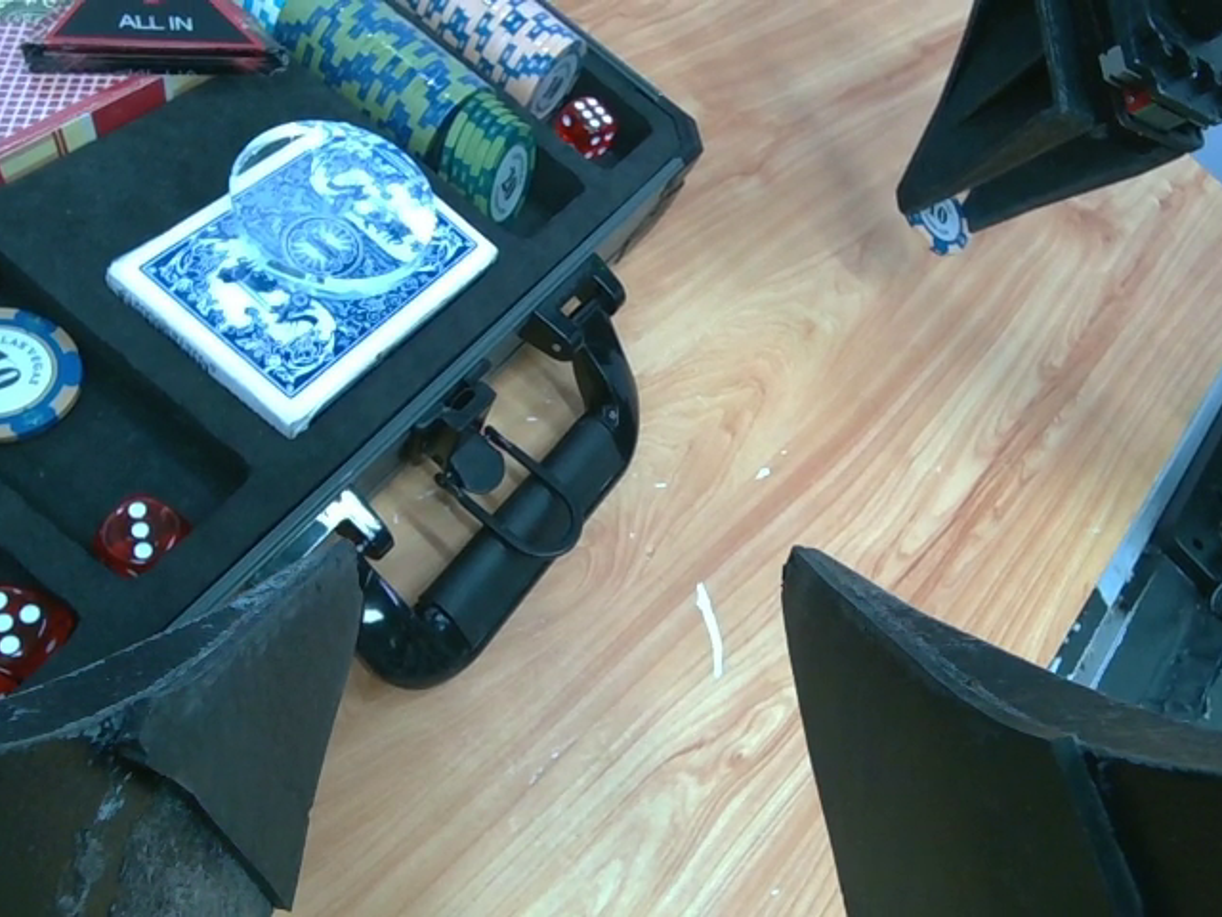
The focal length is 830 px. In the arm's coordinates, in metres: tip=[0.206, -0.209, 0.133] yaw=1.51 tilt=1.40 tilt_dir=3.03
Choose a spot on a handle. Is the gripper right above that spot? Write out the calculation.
Handle: at (424, 640)
Going straight down, the gripper lands at: (456, 707)
Error right in the picture ≈ -0.015 m
Error up in the picture ≈ 0.013 m
Picture right, in the arm's axes = (cos(yaw), sin(yaw)) = (cos(1.51), sin(1.51)) = (0.061, 0.998)
Picture up, in the arm's axes = (-sin(yaw), cos(yaw)) = (-0.998, 0.061)
Move = error right * picture right + error up * picture up = -0.015 * (0.061, 0.998) + 0.013 * (-0.998, 0.061) = (-0.014, -0.014) m
Target = tip + move = (0.206, -0.209) + (-0.014, -0.014) = (0.192, -0.223) m
Distance to move = sqrt((-0.014)^2 + (-0.014)^2) = 0.01980 m
Lined up (within 0.02 m)? 0.01980 < 0.02, so yes
